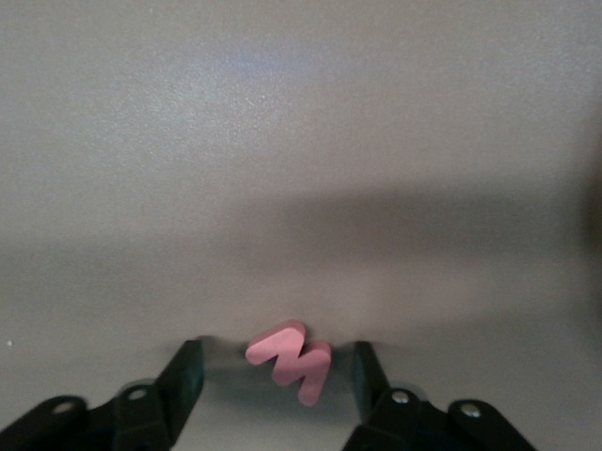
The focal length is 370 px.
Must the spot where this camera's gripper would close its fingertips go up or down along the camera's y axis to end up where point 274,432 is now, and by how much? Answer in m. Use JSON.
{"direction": "down", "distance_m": 0.032}

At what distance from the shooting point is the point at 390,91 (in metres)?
0.134

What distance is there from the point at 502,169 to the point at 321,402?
120 millimetres

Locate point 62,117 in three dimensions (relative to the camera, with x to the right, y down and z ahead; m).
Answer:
(-0.098, -0.045, 0.147)

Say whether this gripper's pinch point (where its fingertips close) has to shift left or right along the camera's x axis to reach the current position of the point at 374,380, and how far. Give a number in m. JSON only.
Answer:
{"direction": "right", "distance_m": 0.035}

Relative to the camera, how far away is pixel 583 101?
128 mm

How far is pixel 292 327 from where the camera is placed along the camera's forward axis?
14.5 centimetres

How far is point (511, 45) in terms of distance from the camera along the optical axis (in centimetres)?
12.7

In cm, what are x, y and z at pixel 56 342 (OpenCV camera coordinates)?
(-11.2, 5.3, 16.4)

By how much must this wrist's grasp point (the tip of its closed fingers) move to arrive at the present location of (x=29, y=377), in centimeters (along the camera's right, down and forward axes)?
(-11.7, 1.0, 0.4)

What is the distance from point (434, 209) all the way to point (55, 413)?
0.138 m

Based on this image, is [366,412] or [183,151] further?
[183,151]

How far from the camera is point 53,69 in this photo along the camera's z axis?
0.144 meters

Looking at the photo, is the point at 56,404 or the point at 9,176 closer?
the point at 56,404

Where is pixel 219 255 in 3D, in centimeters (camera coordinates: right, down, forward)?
(-3.4, 1.2, 15.0)

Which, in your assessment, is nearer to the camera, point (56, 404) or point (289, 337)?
point (56, 404)

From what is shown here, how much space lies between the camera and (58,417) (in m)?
0.100

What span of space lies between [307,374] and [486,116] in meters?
0.120

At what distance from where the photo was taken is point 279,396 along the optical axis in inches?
6.21

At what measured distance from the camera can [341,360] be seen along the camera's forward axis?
15.2 cm

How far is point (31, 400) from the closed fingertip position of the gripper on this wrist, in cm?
11.9

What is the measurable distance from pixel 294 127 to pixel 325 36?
1.36 inches

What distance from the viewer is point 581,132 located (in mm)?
130

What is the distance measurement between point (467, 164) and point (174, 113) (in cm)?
11.4

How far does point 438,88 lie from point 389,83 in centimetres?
1.8

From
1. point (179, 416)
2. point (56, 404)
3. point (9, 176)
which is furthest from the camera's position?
point (9, 176)

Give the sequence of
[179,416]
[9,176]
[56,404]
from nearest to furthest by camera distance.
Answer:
[56,404]
[179,416]
[9,176]
